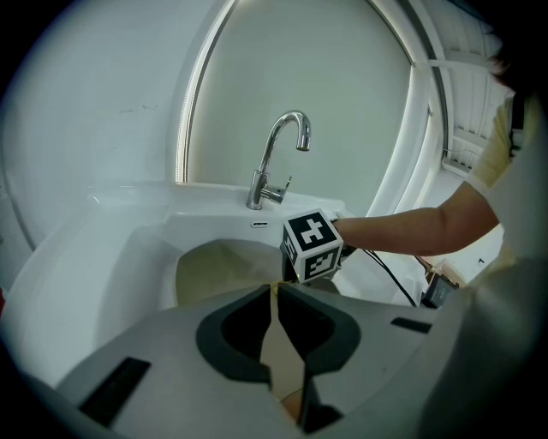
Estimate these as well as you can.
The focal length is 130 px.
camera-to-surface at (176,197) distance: 11.5 inches.
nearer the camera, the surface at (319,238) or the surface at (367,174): The surface at (319,238).
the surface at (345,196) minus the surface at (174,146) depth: 23.2 inches.
